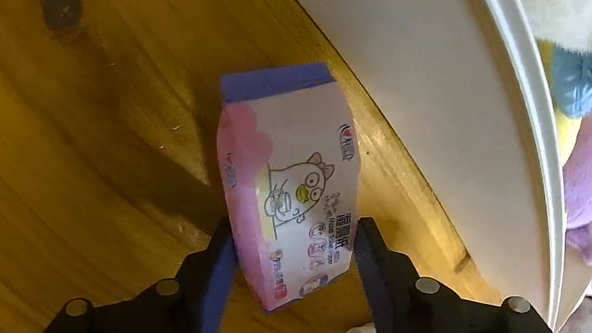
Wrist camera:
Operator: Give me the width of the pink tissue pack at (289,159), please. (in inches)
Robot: 1.8 in, roughly.
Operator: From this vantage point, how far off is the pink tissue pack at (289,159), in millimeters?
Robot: The camera is 94 mm from the pink tissue pack at (289,159).
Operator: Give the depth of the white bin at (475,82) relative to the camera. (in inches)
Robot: Approximately 3.6 in.
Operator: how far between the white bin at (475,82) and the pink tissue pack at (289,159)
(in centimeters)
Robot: About 6.6 cm.
